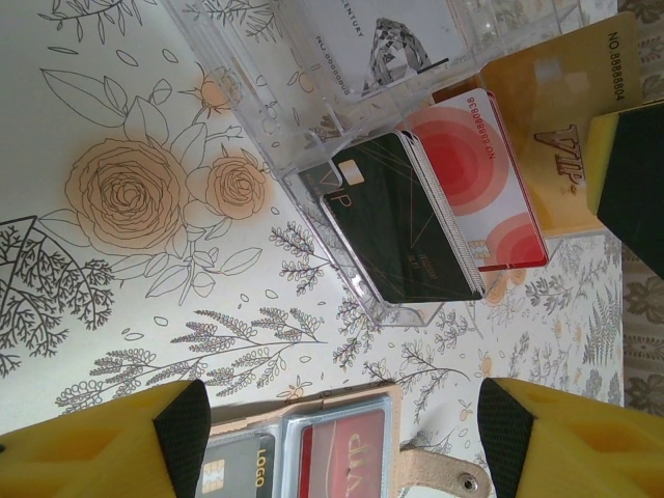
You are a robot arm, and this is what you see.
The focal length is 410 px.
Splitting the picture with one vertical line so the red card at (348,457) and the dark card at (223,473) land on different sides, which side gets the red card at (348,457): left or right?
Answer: right
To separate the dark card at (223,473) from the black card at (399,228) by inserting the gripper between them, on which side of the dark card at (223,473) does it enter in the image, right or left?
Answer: right
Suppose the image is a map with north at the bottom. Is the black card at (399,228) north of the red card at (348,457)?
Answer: no
